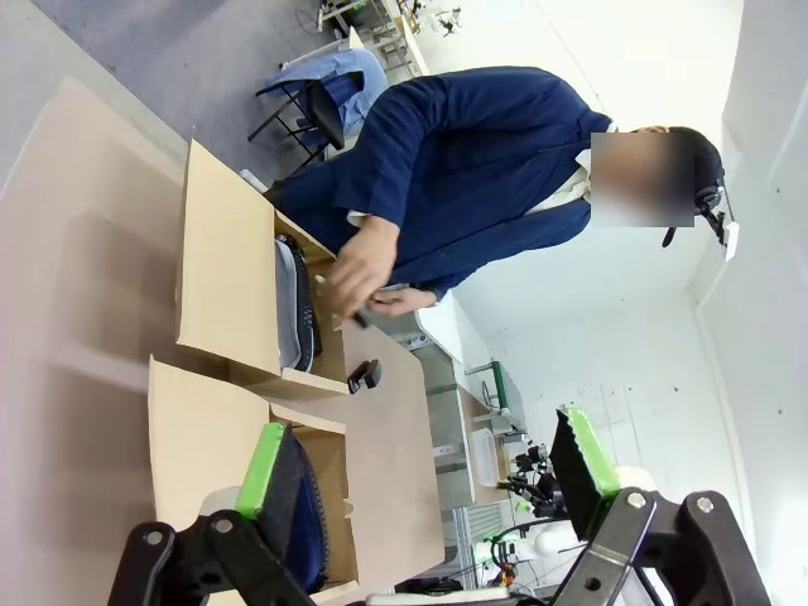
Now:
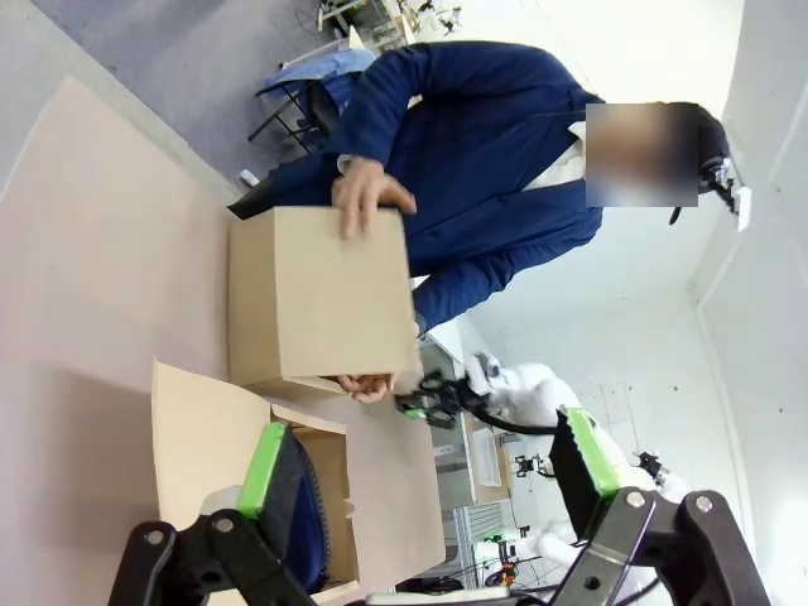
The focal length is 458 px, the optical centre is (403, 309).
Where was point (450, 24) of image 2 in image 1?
[449, 25]
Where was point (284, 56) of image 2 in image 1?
[284, 56]
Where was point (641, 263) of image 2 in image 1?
[641, 263]
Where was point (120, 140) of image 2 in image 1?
[119, 139]
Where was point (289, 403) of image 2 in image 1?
[288, 402]
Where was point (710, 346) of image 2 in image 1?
[709, 347]
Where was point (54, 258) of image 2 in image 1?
[53, 256]
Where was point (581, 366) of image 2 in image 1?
[580, 367]
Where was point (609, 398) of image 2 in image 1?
[608, 398]
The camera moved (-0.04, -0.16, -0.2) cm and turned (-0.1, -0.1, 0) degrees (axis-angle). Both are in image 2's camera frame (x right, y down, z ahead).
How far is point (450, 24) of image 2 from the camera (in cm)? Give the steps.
In image 1: (449, 25)
Lens distortion: too large to triangulate
Estimated depth ~ 323.4 cm
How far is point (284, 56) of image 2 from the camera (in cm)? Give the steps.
In image 1: (284, 56)
Lens distortion: too large to triangulate
Estimated depth ~ 265.1 cm
